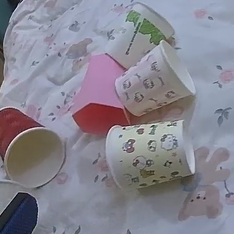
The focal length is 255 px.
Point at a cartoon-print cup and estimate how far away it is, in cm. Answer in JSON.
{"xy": [151, 155], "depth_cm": 22.0}
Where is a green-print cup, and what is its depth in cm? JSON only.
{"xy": [141, 32], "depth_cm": 30.6}
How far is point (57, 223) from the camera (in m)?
0.29
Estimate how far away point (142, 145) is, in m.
0.22
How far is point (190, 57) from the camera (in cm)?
31.9
